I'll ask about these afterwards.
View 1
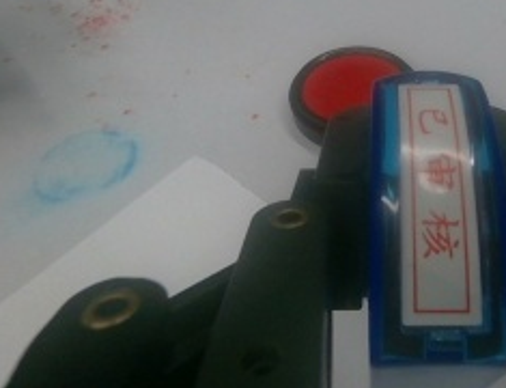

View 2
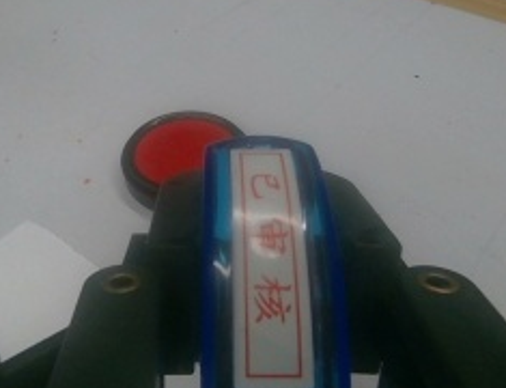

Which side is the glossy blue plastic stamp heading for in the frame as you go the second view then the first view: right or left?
right
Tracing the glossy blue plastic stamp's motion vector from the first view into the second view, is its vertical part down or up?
down
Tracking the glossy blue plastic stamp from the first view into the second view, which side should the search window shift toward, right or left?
left
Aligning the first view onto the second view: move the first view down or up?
down
